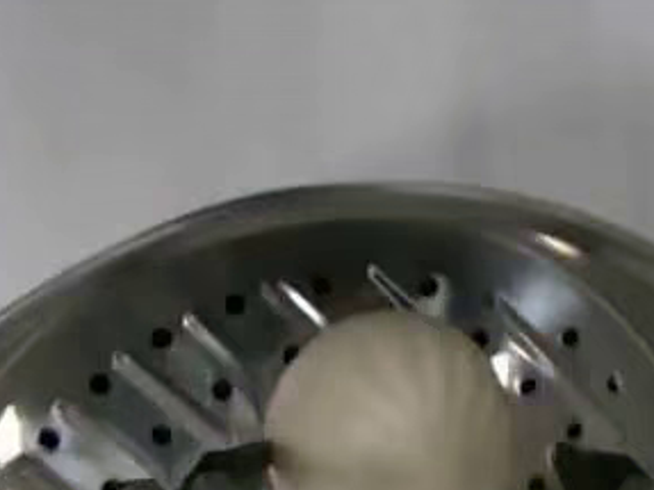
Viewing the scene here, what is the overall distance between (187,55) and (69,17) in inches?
2.29

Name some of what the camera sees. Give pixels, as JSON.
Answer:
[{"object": "steamed baozi", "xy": [393, 422]}]

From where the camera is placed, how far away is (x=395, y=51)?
39.8 centimetres

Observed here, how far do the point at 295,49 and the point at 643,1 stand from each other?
7.89 inches

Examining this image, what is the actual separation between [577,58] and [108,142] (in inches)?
10.05

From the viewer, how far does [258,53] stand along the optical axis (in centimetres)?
38.9

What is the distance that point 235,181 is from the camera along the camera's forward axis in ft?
1.278

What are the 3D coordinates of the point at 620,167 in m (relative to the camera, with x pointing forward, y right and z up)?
(0.418, 0.169, 0.044)

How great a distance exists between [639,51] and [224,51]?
23.1cm

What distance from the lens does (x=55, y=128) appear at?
377 mm

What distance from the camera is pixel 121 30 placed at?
0.380 metres

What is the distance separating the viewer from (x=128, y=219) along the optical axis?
383mm

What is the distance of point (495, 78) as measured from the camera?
15.98 inches

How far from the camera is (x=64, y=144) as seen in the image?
378 mm

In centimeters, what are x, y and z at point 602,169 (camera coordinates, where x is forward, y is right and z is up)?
(41.7, 15.7, 4.3)
